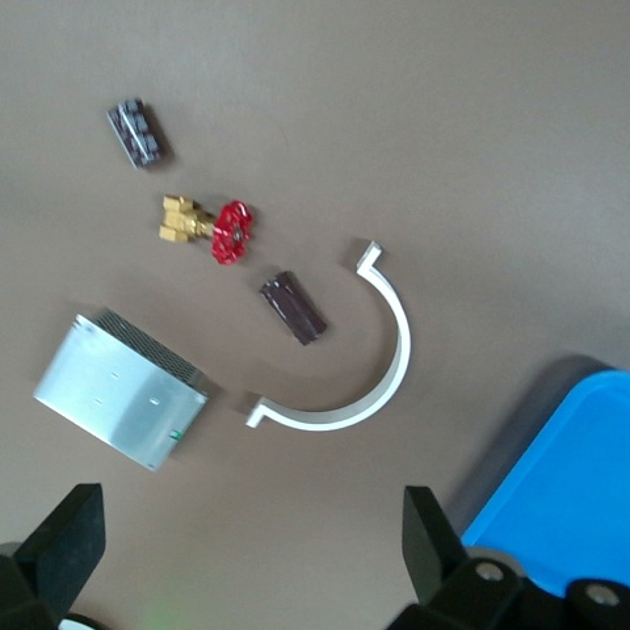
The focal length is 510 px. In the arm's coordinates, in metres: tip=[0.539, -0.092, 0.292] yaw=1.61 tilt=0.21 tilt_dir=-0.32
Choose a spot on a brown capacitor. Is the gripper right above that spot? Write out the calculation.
Brown capacitor: pixel (292, 307)
Spot straight below the gripper: (296, 303)
Error right in the picture ≈ -0.003 m
Error up in the picture ≈ -0.004 m
Picture right, in the arm's axes = (cos(yaw), sin(yaw)) = (cos(1.61), sin(1.61)) = (-0.039, 0.999)
Picture up, in the arm's axes = (-sin(yaw), cos(yaw)) = (-0.999, -0.039)
Move = error right * picture right + error up * picture up = -0.003 * (-0.039, 0.999) + (-0.004) * (-0.999, -0.039) = (0.004, -0.003) m
Target = tip + move = (0.539, -0.092) + (0.004, -0.003) = (0.543, -0.095) m
Length of the move = sqrt(0.004^2 + (-0.003)^2) = 0.005 m
Lined up (within 0.02 m)? 0.005 < 0.02, so yes
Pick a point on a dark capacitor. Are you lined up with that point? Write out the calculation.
Dark capacitor: pixel (139, 134)
Spot straight below the gripper: (296, 303)
Error right in the picture ≈ -0.120 m
Error up in the picture ≈ 0.137 m
Picture right, in the arm's axes = (cos(yaw), sin(yaw)) = (cos(1.61), sin(1.61)) = (-0.039, 0.999)
Picture up, in the arm's axes = (-sin(yaw), cos(yaw)) = (-0.999, -0.039)
Move = error right * picture right + error up * picture up = -0.120 * (-0.039, 0.999) + 0.137 * (-0.999, -0.039) = (-0.132, -0.125) m
Target = tip + move = (0.539, -0.092) + (-0.132, -0.125) = (0.407, -0.217) m
Length of the move = sqrt((-0.132)^2 + (-0.125)^2) = 0.182 m
Lined up (within 0.02 m)? 0.182 >= 0.02, so no
